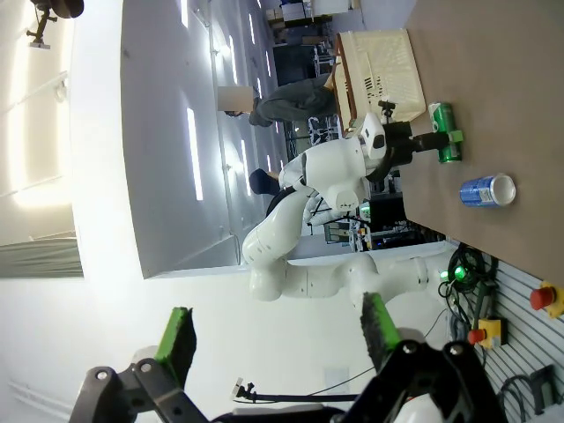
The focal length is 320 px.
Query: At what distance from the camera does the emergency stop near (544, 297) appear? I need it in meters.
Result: 0.395 meters
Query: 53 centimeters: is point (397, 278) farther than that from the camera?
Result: yes
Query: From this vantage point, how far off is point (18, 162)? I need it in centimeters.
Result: 277.1 centimeters
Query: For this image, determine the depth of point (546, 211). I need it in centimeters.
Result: 33.4 centimeters
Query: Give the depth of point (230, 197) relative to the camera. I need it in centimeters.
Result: 390.4 centimeters
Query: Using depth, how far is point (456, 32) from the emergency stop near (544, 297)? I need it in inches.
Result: 20.3 inches
